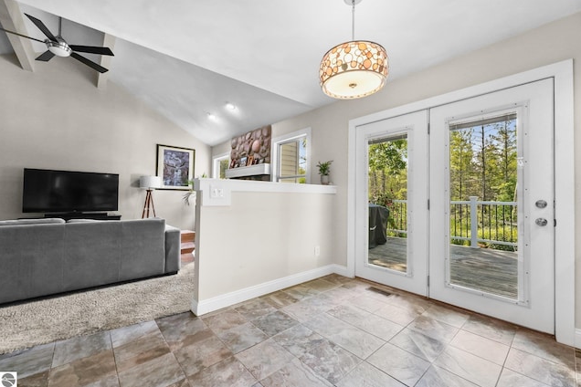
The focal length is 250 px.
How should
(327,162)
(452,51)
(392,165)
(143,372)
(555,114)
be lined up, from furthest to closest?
(327,162) > (392,165) > (452,51) > (555,114) > (143,372)

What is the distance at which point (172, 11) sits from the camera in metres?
1.94

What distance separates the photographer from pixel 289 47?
235cm

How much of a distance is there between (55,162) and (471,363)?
21.9 feet

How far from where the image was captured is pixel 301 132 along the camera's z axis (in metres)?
3.80

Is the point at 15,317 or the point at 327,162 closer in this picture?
the point at 15,317

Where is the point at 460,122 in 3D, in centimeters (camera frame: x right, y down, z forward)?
(159, -66, 229)

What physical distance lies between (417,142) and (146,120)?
18.7 feet

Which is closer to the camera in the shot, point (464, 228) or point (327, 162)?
point (464, 228)

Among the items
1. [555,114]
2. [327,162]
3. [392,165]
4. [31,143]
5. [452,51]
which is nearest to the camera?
[555,114]

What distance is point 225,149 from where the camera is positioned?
6089 millimetres

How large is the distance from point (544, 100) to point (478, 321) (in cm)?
181

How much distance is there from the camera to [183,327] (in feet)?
6.22

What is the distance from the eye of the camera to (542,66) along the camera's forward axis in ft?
6.15

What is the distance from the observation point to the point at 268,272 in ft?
8.57

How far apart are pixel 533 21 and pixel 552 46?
0.76ft

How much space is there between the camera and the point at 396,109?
2.70 meters

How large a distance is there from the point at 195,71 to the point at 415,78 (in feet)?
10.3

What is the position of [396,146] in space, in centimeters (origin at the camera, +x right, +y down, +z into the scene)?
(118, -53, 274)

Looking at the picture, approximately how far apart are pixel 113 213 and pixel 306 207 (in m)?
4.57

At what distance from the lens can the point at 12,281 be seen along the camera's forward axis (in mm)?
2207

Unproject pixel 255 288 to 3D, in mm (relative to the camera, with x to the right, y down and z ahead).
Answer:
(-355, 967, 2481)

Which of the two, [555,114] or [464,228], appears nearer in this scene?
[555,114]
